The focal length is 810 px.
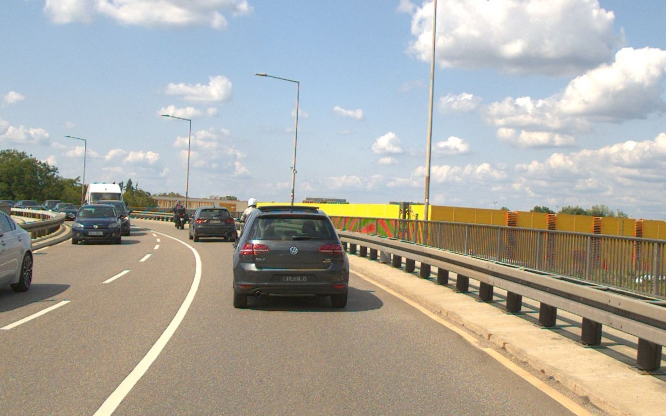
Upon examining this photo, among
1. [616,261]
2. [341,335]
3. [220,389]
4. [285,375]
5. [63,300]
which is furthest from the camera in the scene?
[616,261]

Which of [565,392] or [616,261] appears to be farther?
[616,261]

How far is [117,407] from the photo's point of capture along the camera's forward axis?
6.11m

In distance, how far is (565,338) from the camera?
896cm

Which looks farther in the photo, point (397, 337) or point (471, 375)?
point (397, 337)

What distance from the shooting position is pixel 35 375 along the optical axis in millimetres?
7256

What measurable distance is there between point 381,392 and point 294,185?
4116 centimetres

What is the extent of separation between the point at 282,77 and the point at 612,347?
40513 millimetres

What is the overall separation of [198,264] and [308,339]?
1134 centimetres

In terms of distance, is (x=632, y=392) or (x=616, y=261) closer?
(x=632, y=392)

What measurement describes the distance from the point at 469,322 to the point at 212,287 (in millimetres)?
5894

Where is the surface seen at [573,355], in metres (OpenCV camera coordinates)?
(2.37, 1.38, 7.97)

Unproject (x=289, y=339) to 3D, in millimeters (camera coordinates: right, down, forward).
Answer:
(-488, 1422, 9282)

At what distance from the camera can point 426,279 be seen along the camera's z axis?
15.9 m

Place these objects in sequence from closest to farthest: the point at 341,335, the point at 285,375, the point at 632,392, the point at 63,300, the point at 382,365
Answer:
the point at 632,392 → the point at 285,375 → the point at 382,365 → the point at 341,335 → the point at 63,300

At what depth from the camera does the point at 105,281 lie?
16.0 meters

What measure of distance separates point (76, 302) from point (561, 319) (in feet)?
23.5

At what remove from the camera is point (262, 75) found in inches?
1861

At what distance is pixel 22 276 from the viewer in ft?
46.8

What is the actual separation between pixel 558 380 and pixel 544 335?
2.05 m

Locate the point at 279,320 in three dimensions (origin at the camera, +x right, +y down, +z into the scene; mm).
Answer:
(-711, 1421, 10781)

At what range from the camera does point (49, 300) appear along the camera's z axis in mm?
12846

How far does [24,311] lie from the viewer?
11.5 meters
